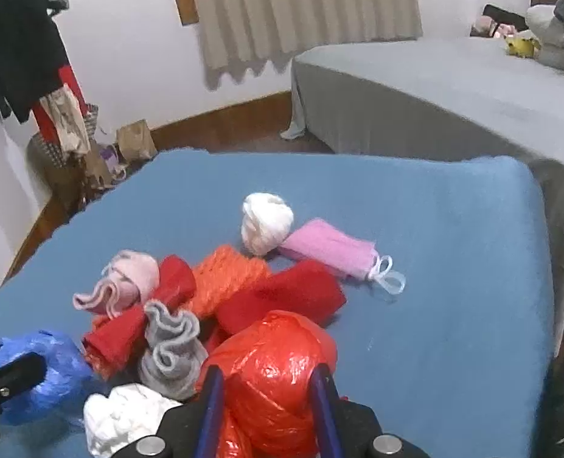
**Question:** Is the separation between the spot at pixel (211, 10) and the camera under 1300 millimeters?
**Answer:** no

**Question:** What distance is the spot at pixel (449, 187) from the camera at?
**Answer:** 387 millimeters

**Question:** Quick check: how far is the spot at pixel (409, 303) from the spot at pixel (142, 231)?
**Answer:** 315 millimeters

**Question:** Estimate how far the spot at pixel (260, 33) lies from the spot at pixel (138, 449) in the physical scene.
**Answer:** 2523 millimeters

